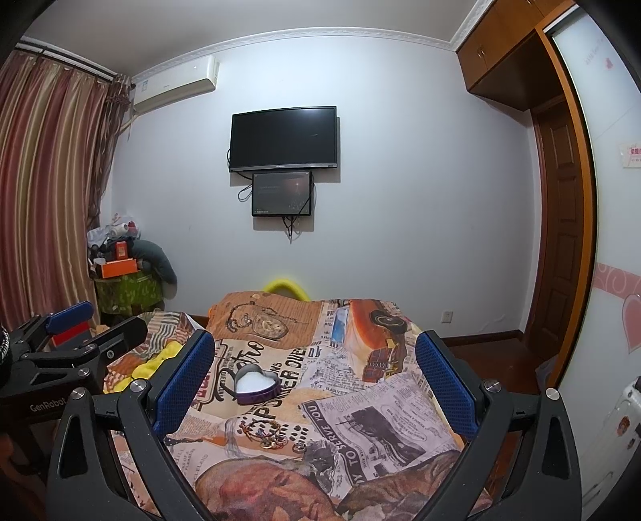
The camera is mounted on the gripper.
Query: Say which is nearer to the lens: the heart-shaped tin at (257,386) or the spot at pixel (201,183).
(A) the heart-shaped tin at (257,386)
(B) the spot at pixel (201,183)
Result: A
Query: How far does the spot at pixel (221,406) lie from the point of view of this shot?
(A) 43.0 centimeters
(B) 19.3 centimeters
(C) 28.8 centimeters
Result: A
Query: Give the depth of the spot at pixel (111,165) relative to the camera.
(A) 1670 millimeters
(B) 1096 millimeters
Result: A
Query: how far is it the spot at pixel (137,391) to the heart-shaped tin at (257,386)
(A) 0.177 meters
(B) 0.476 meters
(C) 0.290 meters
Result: B
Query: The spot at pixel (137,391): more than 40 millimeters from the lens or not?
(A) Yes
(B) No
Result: A
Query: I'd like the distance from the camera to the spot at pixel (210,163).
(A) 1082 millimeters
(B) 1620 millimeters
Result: B
